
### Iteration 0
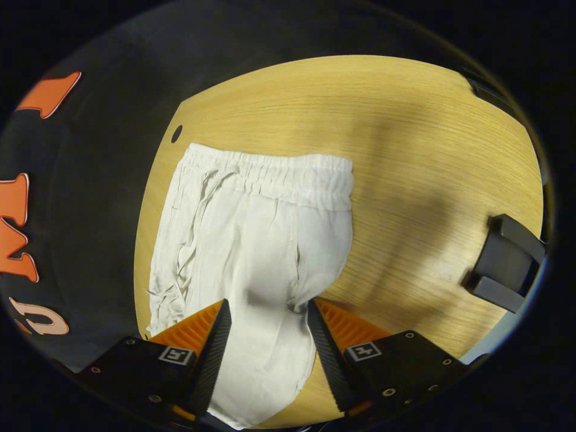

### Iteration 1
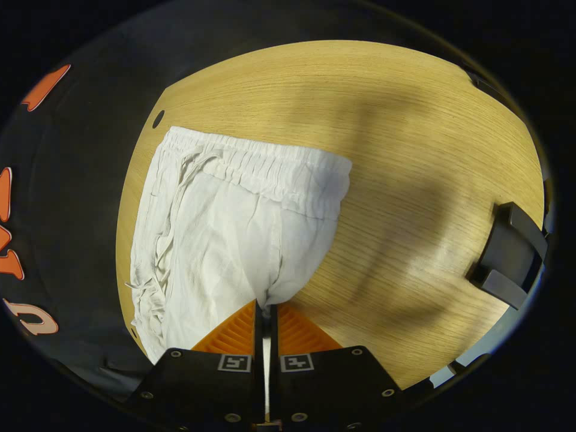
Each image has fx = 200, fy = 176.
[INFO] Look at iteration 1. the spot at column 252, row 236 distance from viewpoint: 141 mm
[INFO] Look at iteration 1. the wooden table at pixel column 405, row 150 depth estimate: 99 mm
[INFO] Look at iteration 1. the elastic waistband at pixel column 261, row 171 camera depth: 144 mm
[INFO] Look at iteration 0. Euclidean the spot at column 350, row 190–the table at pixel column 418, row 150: 65 mm
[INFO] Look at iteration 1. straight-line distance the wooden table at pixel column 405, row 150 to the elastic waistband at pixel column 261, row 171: 106 mm
